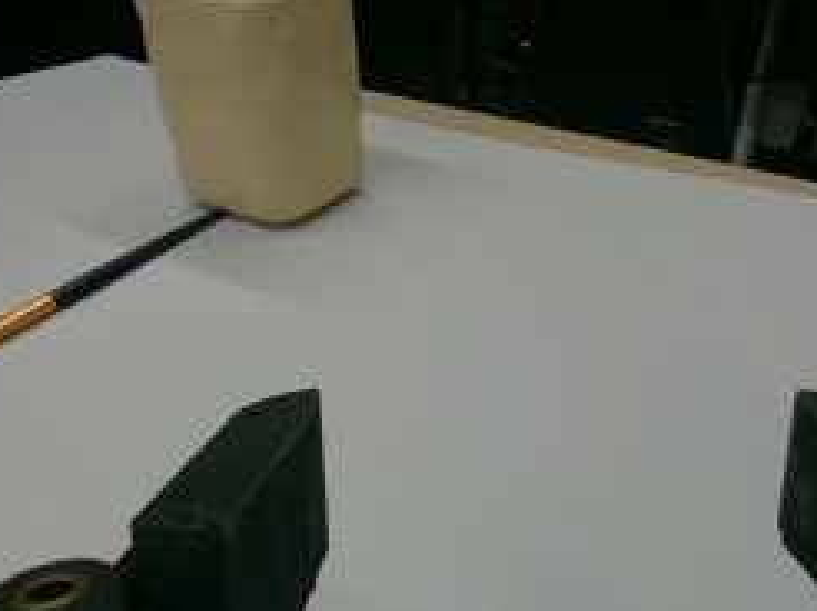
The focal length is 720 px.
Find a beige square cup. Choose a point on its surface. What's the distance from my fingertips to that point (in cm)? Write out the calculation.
Where the fingertips would meet: at (550, 433), depth ≈ 11.2 cm
Beige square cup: at (254, 51), depth ≈ 32.1 cm
Forward = object depth − fingertip depth = 32.1 − 11.2 = 20.9 cm
Right of the fingertips ≈ -11.6 cm
Down from the fingertips ≈ -15.8 cm
Straight-line distance = √(forward² + right² + down²) = √(20.9² + (-11.6)² + (-15.8)²) = 28.7 cm
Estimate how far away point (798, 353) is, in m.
0.304
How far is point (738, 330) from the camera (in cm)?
31.6
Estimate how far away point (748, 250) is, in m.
0.376
